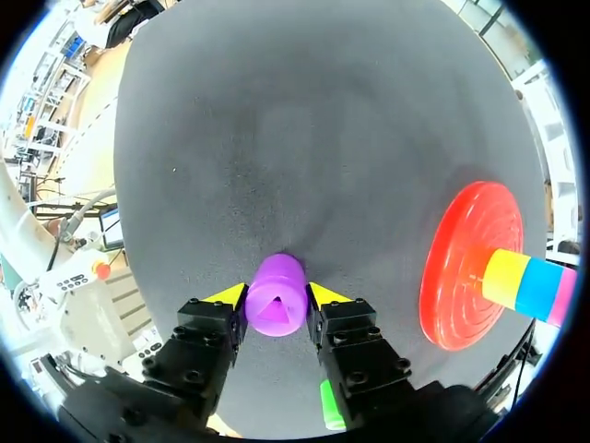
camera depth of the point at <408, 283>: 12.1 cm
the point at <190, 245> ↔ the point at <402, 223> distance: 16.0 cm
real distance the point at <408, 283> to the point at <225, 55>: 25.6 cm
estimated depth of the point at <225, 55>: 13.4 cm
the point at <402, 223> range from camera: 12.1 cm
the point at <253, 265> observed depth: 13.4 cm
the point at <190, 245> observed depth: 14.0 cm
